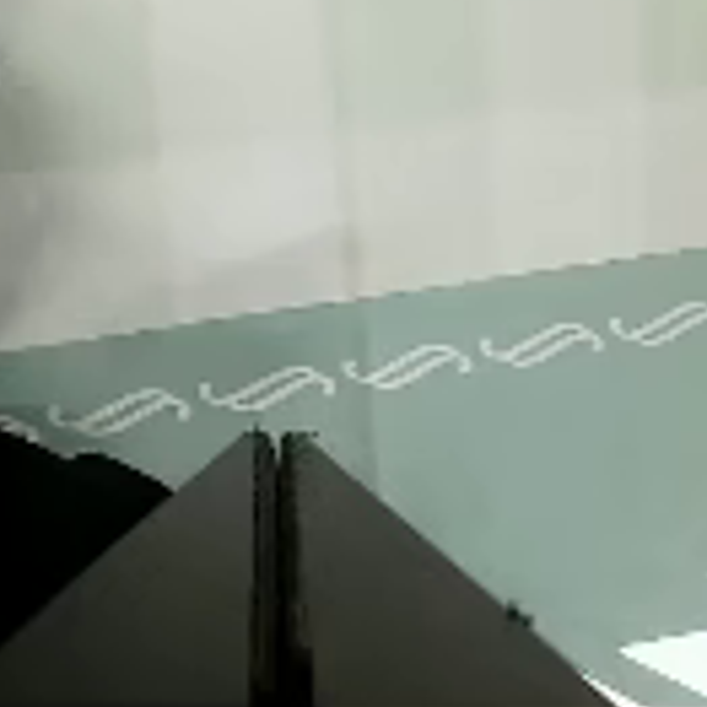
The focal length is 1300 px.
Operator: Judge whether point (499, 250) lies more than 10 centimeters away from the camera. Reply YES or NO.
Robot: YES.
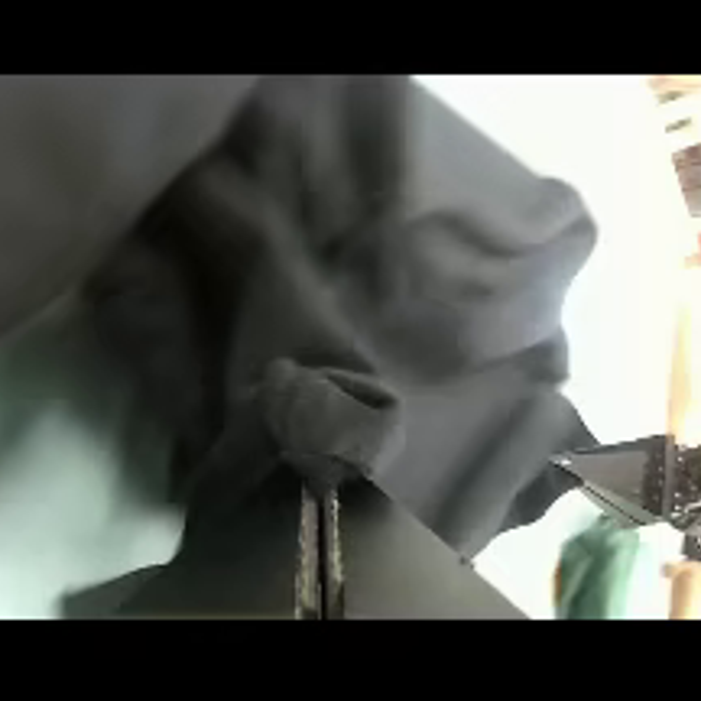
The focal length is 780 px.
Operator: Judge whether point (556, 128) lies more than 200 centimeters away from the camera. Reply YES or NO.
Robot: NO.
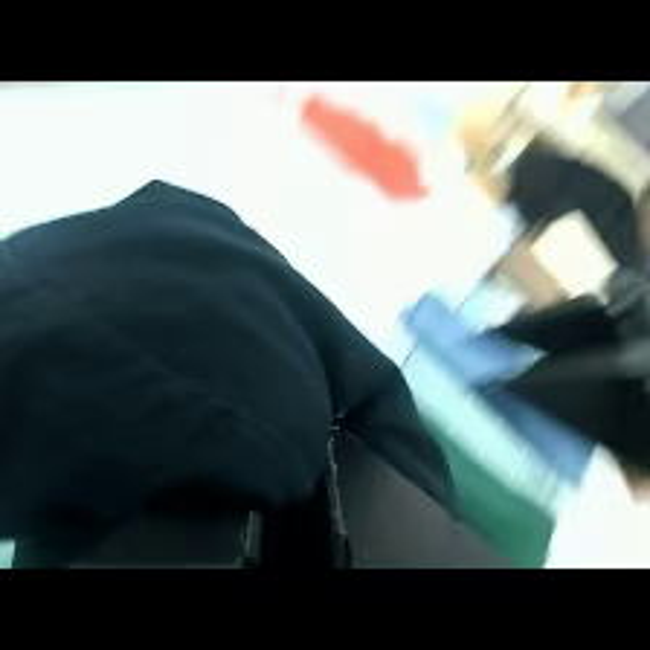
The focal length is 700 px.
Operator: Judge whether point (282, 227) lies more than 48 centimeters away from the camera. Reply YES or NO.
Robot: YES.
